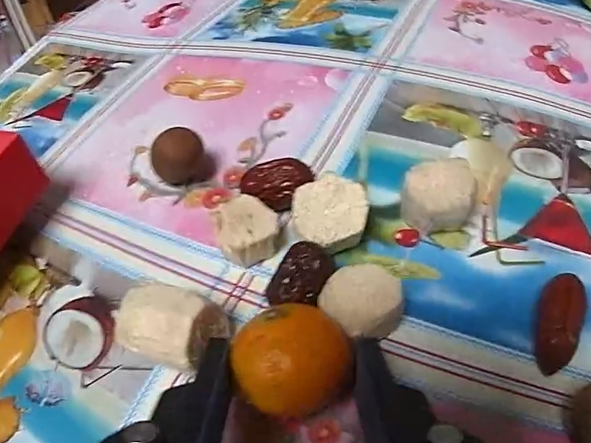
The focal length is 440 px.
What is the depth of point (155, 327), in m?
0.118
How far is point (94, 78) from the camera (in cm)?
26.8
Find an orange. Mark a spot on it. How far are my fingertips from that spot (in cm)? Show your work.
Where the fingertips would meet: pixel (293, 364), depth ≈ 12.9 cm
Orange: pixel (292, 359), depth ≈ 10.3 cm
Forward = object depth − fingertip depth = 10.3 − 12.9 = -2.6 cm
Right of the fingertips ≈ 0.0 cm
Down from the fingertips ≈ -0.8 cm
Total distance = √(forward² + right² + down²) = √((-2.6)² + 0.0² + (-0.8)²) = 2.7 cm
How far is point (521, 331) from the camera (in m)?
0.124
